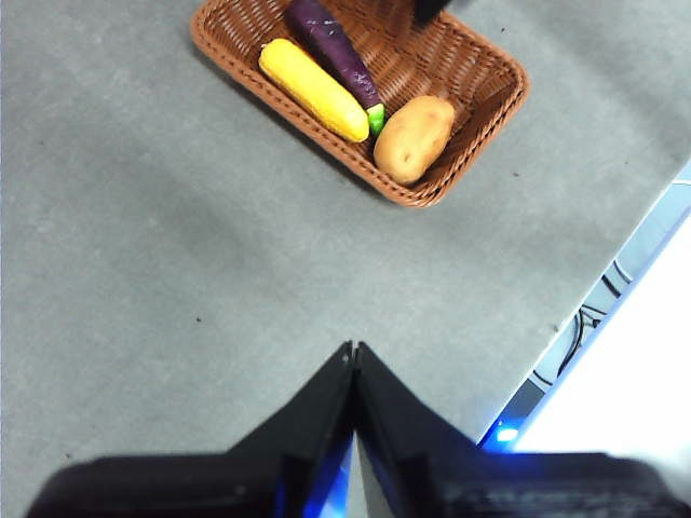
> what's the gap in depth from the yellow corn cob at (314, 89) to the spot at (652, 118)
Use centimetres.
8.7 cm
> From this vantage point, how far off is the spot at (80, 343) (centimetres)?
42.8 cm
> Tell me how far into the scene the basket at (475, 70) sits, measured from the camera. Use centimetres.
49.8 cm
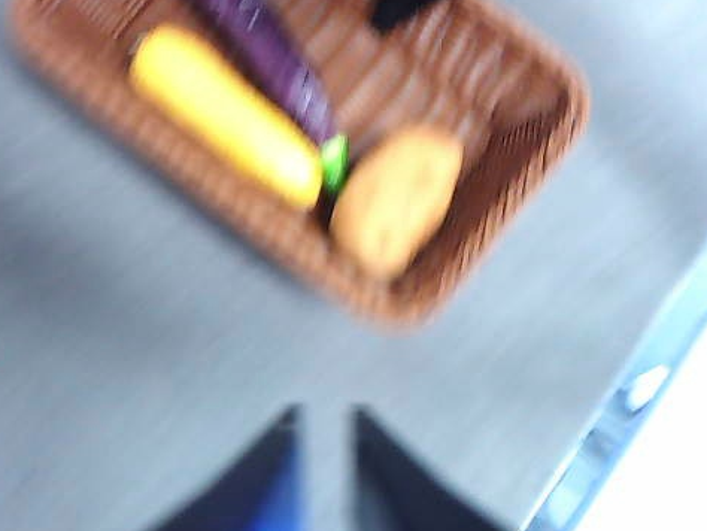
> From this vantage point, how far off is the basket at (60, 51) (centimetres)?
43.9 cm
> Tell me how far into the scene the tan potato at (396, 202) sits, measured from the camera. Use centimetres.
45.7 cm
